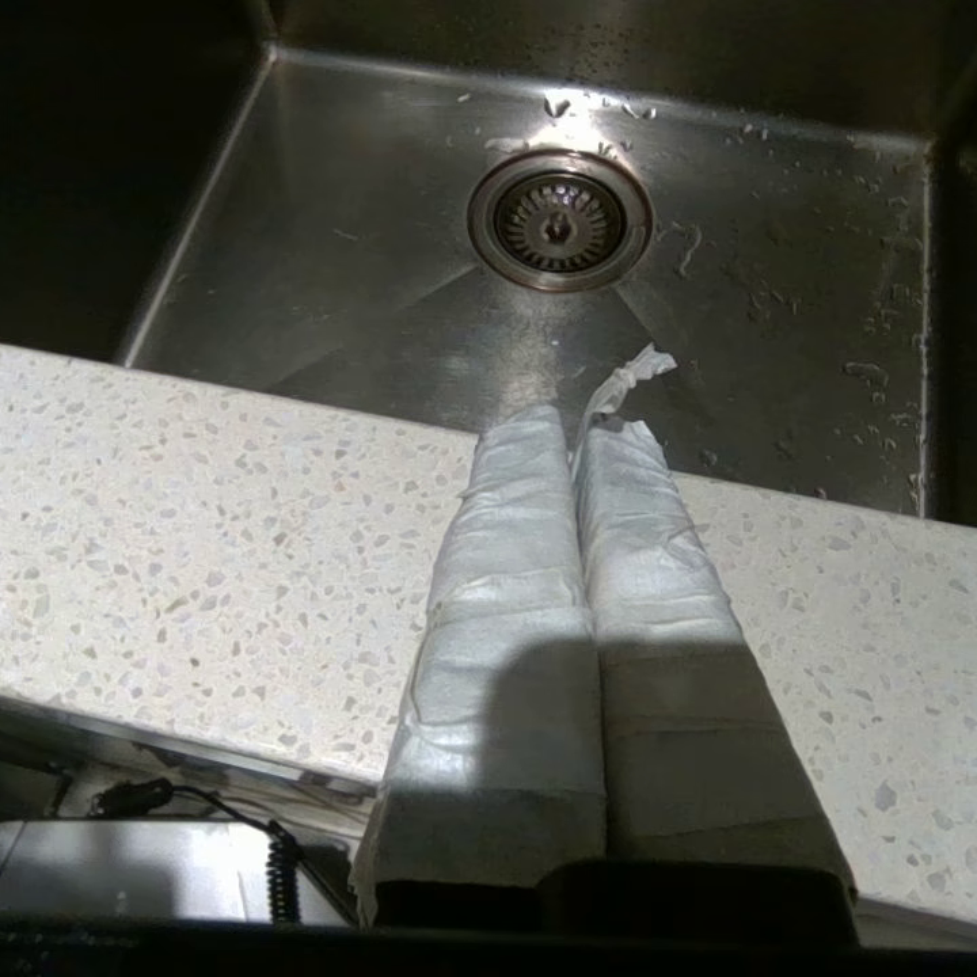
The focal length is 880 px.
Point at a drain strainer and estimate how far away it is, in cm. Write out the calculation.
Location: (559, 219)
Endpoints: (468, 221), (649, 221)
Apparent size = 649 - 468 = 181 px
True size ≈ 11.4 cm
Distance = focal length × true size / apparent size = 880 × 11.4 / 181 = 55.4 cm
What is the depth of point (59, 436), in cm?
24.5
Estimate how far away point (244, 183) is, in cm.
58.2
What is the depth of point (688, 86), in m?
0.57
